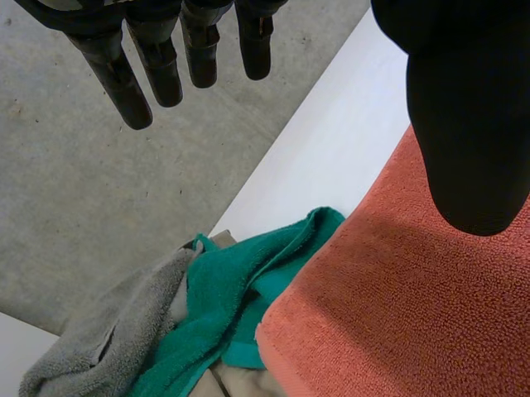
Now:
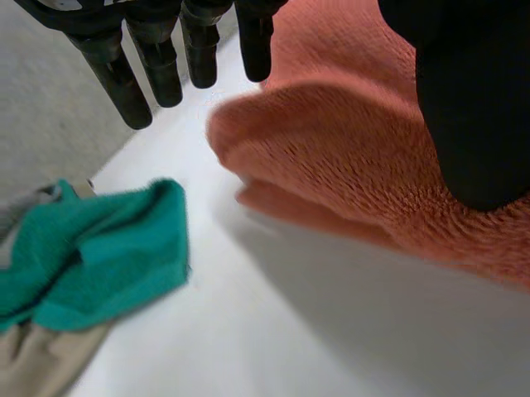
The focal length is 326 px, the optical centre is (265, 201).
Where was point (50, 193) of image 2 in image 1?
[193, 248]
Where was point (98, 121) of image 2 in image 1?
[209, 182]
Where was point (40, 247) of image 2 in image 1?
[218, 290]
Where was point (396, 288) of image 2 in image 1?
out of view
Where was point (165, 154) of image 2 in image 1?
[293, 193]
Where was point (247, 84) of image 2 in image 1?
[364, 112]
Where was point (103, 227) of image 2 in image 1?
[274, 261]
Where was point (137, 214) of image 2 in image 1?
[303, 245]
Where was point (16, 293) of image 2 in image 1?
[203, 337]
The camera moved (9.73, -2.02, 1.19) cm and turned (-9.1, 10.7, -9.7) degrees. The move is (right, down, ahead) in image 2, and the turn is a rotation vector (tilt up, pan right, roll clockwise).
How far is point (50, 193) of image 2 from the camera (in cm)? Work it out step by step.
Same point in image 1: (193, 248)
Lens distortion: small
Corrected for the turn = (193, 248) rotated by (9.1, -10.7, 9.7) degrees = (124, 178)
Shift in x = 124 − 50 = 74 px
Pixels from centre = 124 − 265 = -141 px
Depth = (focal length × move right − pixels from centre × move ahead) ÷ shift = (326 × 9.73 − (-141) × 1.19) ÷ 74 = (3171.98 − (-167.79)) ÷ 74 = 3339.77 ÷ 74 = 45.1 cm
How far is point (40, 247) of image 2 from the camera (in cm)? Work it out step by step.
Same point in image 1: (218, 290)
Lens distortion: small
Corrected for the turn = (218, 290) rotated by (9.1, -10.7, 9.7) degrees = (145, 225)
Shift in x = 145 − 40 = 105 px
Pixels from centre = 145 − 265 = -120 px
Depth = (focal length × move right − pixels from centre × move ahead) ÷ shift = (326 × 9.73 − (-120) × 1.19) ÷ 105 = (3171.98 − (-142.8)) ÷ 105 = 3314.78 ÷ 105 = 31.6 cm
